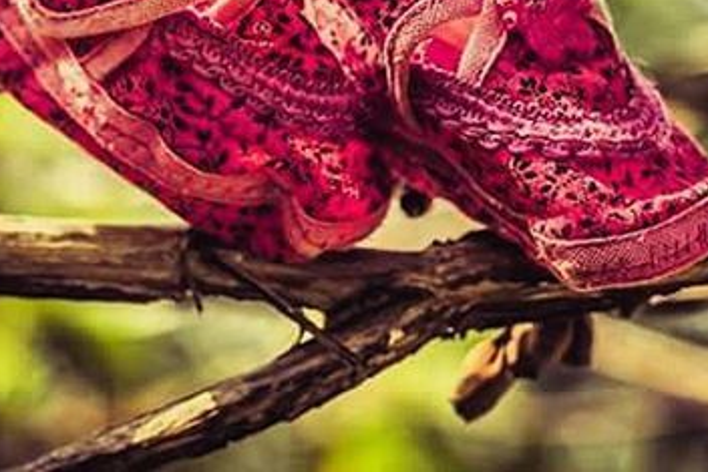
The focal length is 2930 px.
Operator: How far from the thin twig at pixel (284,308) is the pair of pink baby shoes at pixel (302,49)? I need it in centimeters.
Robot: approx 5.1 centimeters
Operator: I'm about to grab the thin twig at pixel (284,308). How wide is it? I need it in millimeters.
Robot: Around 3 millimeters across.
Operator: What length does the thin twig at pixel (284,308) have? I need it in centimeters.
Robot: It measures roughly 3.7 centimeters.
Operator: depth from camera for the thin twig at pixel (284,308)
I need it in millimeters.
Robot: Its depth is about 542 millimeters.
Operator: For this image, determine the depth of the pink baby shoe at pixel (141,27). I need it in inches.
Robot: Looks like 20.2 inches.
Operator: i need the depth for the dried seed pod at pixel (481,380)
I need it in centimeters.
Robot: 55.9 centimeters or so.
